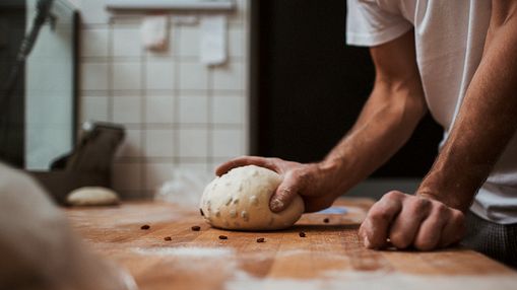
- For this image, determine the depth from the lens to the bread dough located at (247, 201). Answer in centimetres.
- 116.4 cm.
